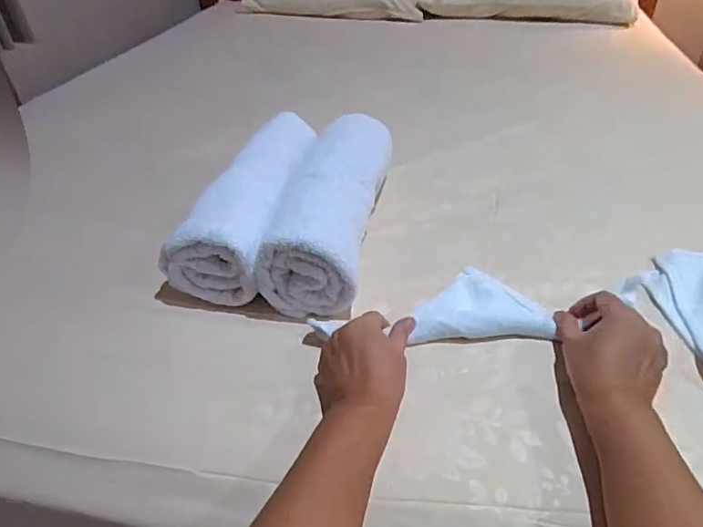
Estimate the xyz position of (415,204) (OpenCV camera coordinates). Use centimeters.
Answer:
(9.0, -8.2, 71.1)

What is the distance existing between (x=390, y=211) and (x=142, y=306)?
0.34m

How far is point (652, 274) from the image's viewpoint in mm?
567

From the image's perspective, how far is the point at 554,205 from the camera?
704 mm

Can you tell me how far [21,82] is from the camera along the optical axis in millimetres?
1352

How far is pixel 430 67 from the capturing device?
128.9 cm

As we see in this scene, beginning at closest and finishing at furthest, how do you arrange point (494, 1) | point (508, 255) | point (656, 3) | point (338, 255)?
point (338, 255)
point (508, 255)
point (494, 1)
point (656, 3)

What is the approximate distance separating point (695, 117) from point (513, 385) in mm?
833

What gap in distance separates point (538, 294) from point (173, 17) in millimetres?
1844

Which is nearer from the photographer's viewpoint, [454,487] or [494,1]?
[454,487]

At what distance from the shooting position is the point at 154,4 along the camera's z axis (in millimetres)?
1810

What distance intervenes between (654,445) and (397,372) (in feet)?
0.66

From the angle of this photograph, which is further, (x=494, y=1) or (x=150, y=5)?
(x=150, y=5)

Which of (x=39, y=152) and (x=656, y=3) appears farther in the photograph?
(x=656, y=3)

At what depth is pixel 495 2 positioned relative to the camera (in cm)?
148.9

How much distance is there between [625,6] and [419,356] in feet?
4.39

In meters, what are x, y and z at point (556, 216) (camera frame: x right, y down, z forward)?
(0.275, -0.063, 0.684)

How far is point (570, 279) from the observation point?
1.904ft

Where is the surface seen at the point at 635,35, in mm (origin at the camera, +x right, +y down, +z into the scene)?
(729, -587, 1317)

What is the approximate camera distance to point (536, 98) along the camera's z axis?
114.0 cm

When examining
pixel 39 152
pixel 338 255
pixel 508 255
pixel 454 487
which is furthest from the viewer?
pixel 39 152

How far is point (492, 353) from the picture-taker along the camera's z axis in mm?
496

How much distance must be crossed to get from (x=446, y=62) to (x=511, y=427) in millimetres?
1097
